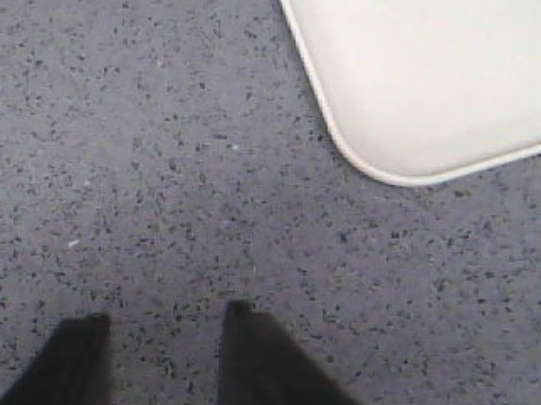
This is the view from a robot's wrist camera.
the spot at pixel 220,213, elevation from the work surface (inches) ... 0
